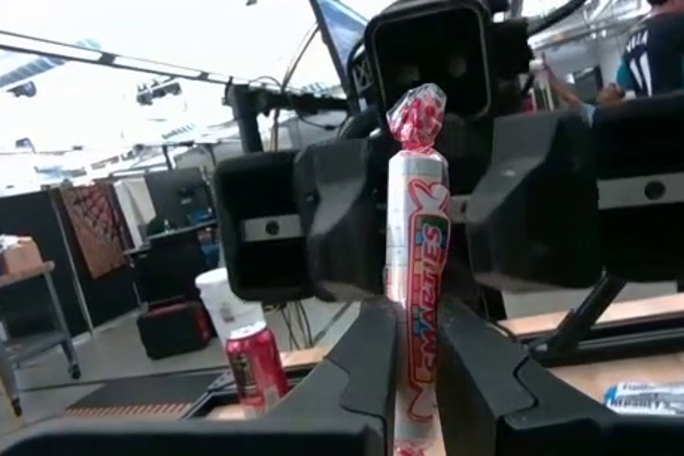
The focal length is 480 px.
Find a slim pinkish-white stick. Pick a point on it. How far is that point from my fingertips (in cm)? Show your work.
Where the fingertips would meet: pixel (411, 318), depth ≈ 11.0 cm
Slim pinkish-white stick: pixel (416, 260), depth ≈ 10.5 cm
Ahead = object depth - fingertip depth = 10.5 - 11.0 = -0.5 cm
Right of the fingertips ≈ 0.1 cm
Down from the fingertips ≈ -1.3 cm
Total distance = √(ahead² + right² + down²) = √((-0.5)² + 0.1² + (-1.3)²) = 1.4 cm
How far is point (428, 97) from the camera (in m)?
0.119
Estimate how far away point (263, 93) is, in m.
1.103
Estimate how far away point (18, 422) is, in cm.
317.9
